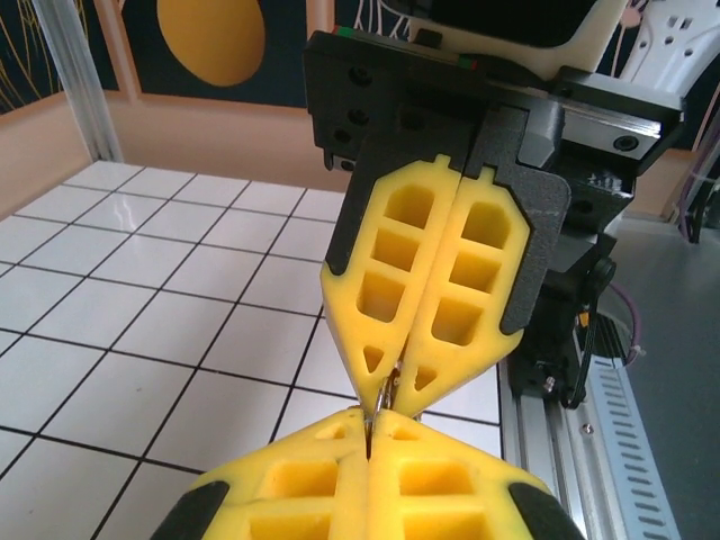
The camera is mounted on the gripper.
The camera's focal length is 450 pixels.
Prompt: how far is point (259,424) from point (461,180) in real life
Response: My estimate is 35.0 centimetres.

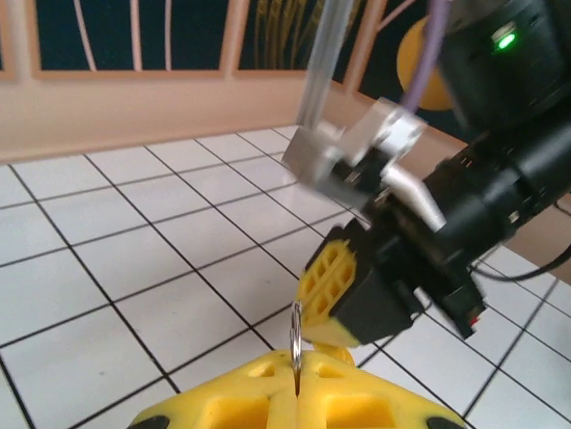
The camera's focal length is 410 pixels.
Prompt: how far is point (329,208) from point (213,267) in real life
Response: My estimate is 25.1 centimetres.

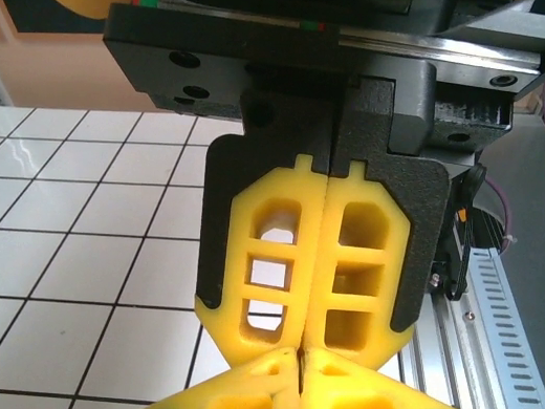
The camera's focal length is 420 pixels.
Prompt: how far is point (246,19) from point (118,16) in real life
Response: My estimate is 2.7 centimetres.

